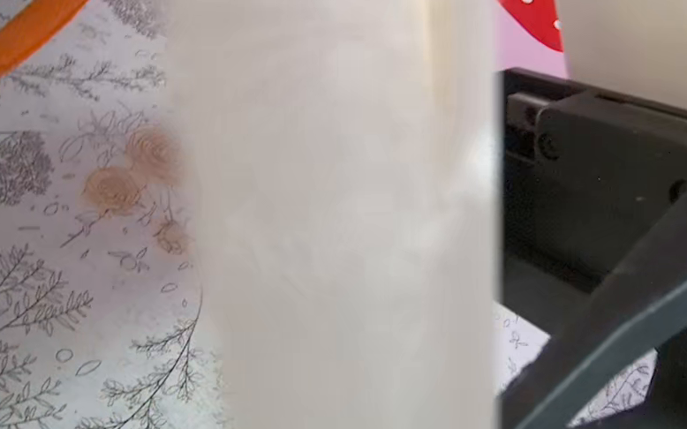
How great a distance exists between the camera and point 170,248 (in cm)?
35.9

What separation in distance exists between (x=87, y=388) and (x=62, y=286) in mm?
50

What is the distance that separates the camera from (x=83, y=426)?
0.290m

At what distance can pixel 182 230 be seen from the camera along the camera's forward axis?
36.9 cm

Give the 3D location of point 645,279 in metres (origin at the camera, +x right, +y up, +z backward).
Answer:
(0.055, -0.011, -0.100)

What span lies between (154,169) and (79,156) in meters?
0.038

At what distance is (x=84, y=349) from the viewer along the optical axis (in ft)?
1.009

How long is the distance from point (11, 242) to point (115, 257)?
4.4 centimetres

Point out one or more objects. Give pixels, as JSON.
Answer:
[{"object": "pouch", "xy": [345, 176]}]

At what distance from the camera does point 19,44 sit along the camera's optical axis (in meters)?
0.288

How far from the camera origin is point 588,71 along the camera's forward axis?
0.449 ft

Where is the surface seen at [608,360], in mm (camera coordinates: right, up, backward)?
(47, -24, -98)

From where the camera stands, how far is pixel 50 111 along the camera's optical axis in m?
0.368

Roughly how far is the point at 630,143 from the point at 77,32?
1.241 feet

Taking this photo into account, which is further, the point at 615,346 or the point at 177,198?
the point at 177,198

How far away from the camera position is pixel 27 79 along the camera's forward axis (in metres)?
0.372
